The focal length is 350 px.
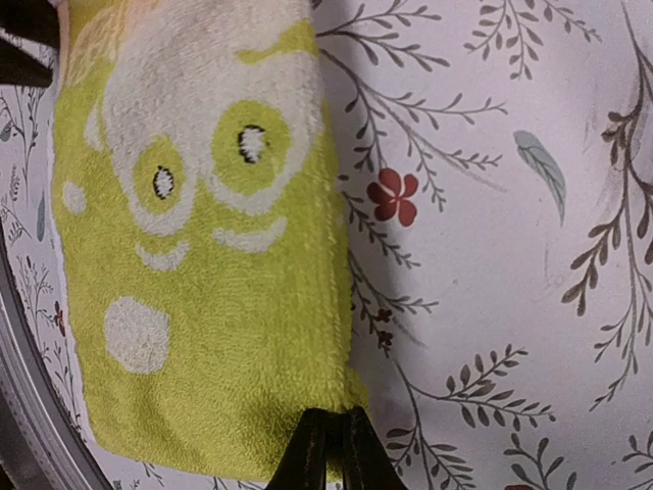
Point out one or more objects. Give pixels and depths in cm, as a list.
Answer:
- flowered table cover [490, 204]: 7.8 cm

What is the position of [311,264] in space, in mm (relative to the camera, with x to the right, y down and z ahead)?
(-4, 5, 81)

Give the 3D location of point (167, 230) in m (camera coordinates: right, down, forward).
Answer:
(-0.048, -0.004, 0.098)

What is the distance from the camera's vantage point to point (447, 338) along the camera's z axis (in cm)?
8.5

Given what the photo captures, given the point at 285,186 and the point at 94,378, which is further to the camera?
the point at 94,378

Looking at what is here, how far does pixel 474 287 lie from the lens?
3.21 inches

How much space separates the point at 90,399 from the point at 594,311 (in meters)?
0.186

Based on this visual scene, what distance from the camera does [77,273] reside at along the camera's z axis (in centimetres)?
11.6

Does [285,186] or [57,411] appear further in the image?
[57,411]

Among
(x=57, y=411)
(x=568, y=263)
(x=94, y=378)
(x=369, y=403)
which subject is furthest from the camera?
(x=57, y=411)

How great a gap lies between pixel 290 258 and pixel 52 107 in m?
0.170

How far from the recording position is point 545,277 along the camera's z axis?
75 mm

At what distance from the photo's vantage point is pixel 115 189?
103 mm

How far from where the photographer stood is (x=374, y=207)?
8.8cm

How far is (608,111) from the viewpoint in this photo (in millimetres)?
64

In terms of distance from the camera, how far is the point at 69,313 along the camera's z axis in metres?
0.120

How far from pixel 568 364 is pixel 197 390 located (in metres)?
0.111

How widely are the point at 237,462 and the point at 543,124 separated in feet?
0.446
